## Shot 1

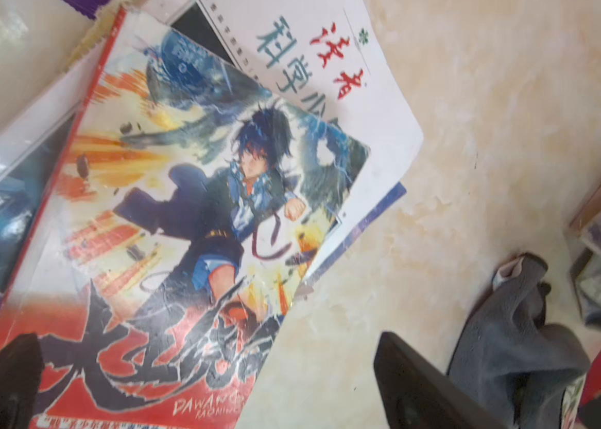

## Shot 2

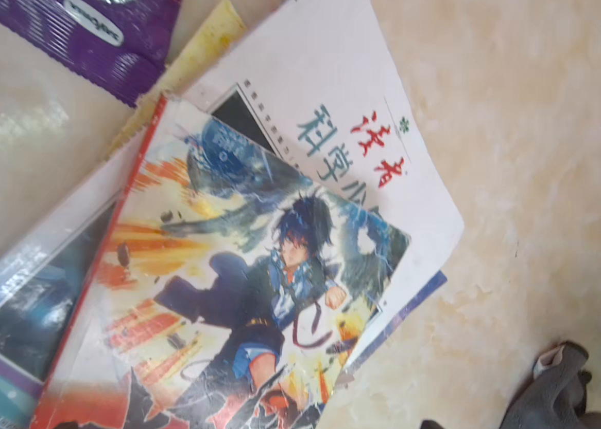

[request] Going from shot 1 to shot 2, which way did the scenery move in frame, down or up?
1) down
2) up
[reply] 1) down
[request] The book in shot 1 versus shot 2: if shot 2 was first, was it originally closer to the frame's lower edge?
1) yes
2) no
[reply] 1) yes
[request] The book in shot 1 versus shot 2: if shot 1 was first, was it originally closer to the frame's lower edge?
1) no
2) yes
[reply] 1) no
